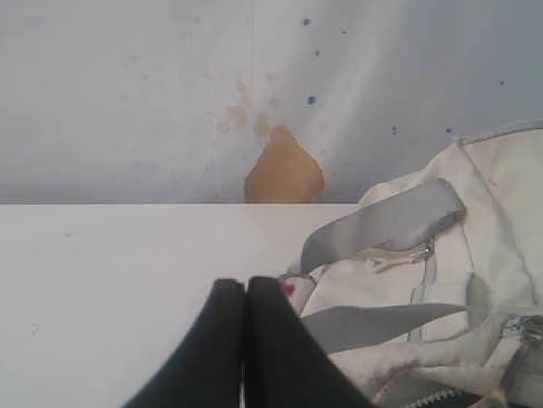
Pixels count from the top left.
how far the point at (115,79) from the point at (224,44)
(Unit: centimetres) Answer: Straight line: 16.0 cm.
how far the point at (458,395) from the point at (433,389)
(Unit: centimetres) Answer: Straight line: 1.2 cm.
how far the point at (249,392) from the point at (381,187)
(Unit: centimetres) Answer: Straight line: 58.6 cm.
Between the point at (458,395) and the point at (401,59), how much farther out is the latter? (Unit: centimetres) Answer: Something like 44.1 cm.
camera to the point at (381,187) distance pls
(Unit: centimetres) Answer: Depth: 66.9 cm.
